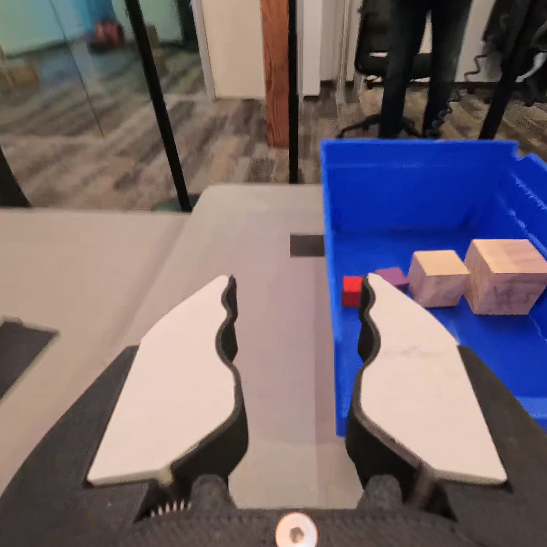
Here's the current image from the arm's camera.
### Please tell me the depth of the spot at pixel (201, 329) as seen from the camera. (Unit: centimeters) Roughly is fine. Don't use digits.
ten centimetres

### Estimate how far from the lens the spot at pixel (490, 291) is. (Unit: centimeters) Roughly is fine. Don't use digits.
twenty-seven centimetres

### What is the distance between the camera and the spot at pixel (133, 170) (centimeters)? Roughly is fine. Don't use digits.
two hundred forty-five centimetres

### How much distance separates the camera from the spot at pixel (448, 359) (centimeters)? Roughly is fine. Don't use digits.
eight centimetres

### Could you estimate how far the spot at pixel (63, 183) is from the camera (centimeters)? Roughly is fine. Don't use digits.
two hundred thirty-one centimetres

### Find the depth of the spot at pixel (390, 130). (Unit: centimeters) Roughly is fine. Don't use digits.
two hundred thirty-three centimetres

### Please tell me the depth of the spot at pixel (260, 215) as seen from the camera. (Unit: centimeters) Roughly is fine. Don't use digits.
forty-six centimetres

### Can you measure the spot at pixel (133, 170) to the spot at pixel (390, 130) (centimeters)? Roughly is fine. Don't use digits.
one hundred seventy-nine centimetres

